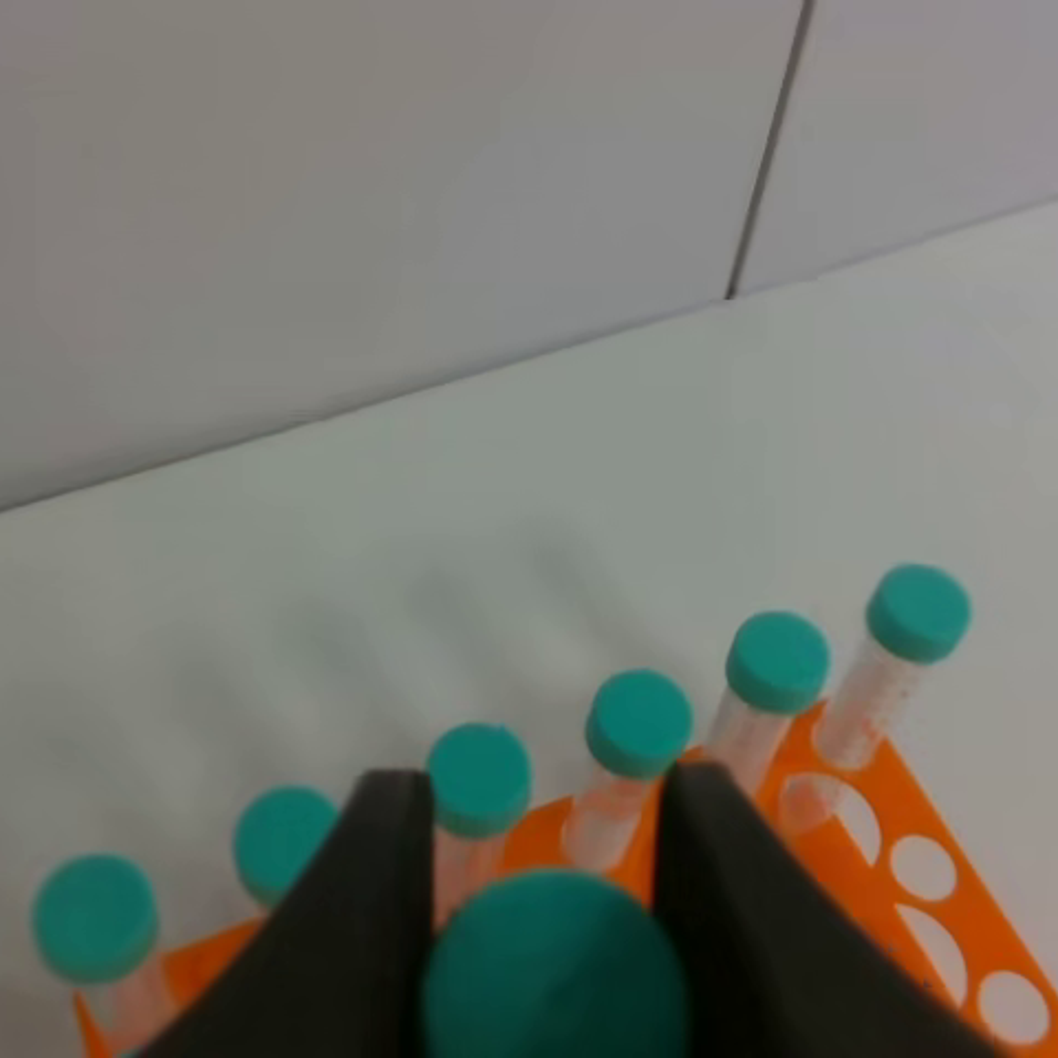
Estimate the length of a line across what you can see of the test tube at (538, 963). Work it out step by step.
Physical size ≈ 1.8 cm
Edge pixels: (430, 963), (677, 963)
Apparent size = 677 - 430 = 247 px
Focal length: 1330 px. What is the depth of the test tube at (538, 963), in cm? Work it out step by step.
Distance from the camera = focal length × physical size / apparent size = 1330 × 1.8 / 247 = 9.7 cm
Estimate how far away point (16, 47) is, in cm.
29.1
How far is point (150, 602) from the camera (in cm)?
35.9
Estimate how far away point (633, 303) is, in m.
0.448
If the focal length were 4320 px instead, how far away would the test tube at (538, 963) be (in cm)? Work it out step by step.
Distance from the camera = focal length × physical size / apparent size = 4320 × 1.8 / 247 = 31.5 cm
